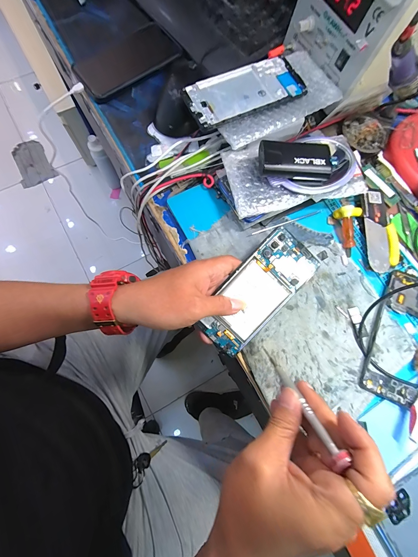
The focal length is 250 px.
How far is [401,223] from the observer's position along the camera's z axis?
1.144 feet

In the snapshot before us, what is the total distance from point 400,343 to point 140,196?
0.389 m

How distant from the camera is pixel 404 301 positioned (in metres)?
0.321

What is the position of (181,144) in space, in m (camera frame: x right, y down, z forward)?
(-0.039, -0.191, 0.359)

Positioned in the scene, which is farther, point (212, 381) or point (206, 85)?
point (212, 381)

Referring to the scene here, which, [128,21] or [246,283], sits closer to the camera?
[246,283]

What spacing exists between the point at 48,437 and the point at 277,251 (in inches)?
13.25

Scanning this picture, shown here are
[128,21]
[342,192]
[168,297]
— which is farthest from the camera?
[128,21]

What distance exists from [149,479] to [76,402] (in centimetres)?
20.7

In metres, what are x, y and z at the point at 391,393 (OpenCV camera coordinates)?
(0.210, 0.133, 0.289)

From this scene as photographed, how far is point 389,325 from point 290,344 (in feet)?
0.421

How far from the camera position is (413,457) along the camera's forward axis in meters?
0.277

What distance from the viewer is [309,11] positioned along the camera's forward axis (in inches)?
13.27

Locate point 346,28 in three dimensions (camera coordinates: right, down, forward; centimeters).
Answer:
(17.1, -31.1, 31.2)

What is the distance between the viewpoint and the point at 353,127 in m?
0.385

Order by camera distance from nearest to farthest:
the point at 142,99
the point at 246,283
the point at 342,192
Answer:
1. the point at 246,283
2. the point at 342,192
3. the point at 142,99

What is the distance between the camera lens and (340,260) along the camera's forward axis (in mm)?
336

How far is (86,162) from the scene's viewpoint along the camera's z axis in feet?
4.128

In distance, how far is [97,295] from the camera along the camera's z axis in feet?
0.837

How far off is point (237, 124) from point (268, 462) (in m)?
0.356

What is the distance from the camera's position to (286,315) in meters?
0.314

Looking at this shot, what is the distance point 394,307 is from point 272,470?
258mm

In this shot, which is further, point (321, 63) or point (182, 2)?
point (182, 2)
